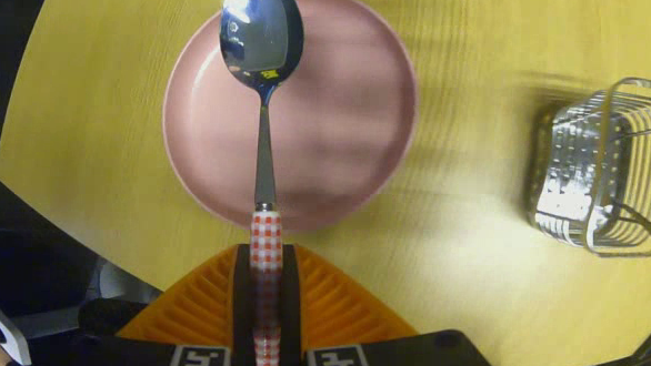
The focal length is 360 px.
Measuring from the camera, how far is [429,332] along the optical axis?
253mm

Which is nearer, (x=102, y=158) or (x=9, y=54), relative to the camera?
(x=102, y=158)

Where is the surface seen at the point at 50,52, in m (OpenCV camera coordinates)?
(-0.369, -0.184, 0.356)

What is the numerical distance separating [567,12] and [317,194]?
26.1cm

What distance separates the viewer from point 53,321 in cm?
98.6

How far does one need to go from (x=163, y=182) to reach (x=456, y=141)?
0.806 feet

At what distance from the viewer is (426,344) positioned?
0.254 ft

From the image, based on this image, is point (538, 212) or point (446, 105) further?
point (446, 105)

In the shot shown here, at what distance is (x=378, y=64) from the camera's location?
0.25m

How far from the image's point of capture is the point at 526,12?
0.23 metres

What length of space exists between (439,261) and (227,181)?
0.572ft

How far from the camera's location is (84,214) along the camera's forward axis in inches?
13.14

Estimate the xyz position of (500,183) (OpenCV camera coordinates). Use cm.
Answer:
(12.4, 0.6, 23.8)

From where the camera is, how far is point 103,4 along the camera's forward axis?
33.3cm

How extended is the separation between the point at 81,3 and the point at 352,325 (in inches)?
20.39

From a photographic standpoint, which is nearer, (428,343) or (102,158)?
(428,343)

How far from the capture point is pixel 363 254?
261 millimetres

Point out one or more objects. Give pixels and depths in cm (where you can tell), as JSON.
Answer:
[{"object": "bare pink plate", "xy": [352, 119], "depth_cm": 25.8}, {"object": "spoon", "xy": [262, 63], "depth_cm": 14.3}, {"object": "wire cutlery holder", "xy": [614, 163]}]
